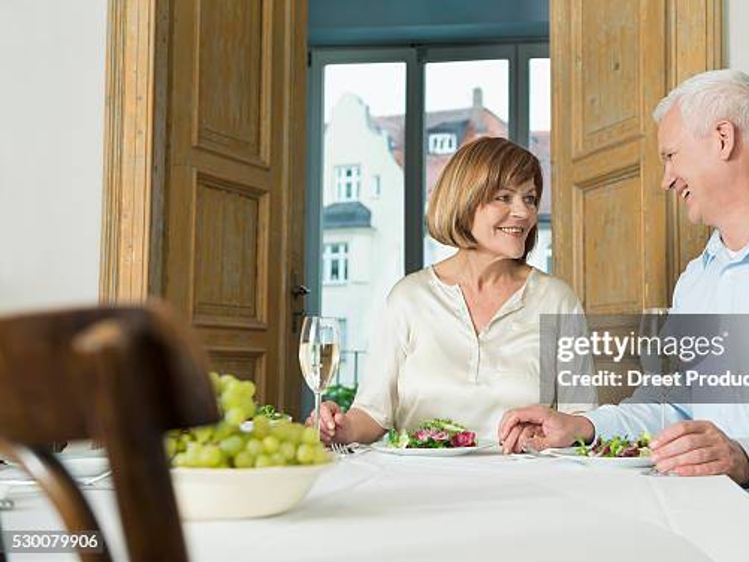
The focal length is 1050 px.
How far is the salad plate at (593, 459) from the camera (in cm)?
147.3
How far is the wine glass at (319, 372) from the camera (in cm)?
150.8
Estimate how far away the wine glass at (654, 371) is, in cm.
199.5
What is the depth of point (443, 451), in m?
1.615
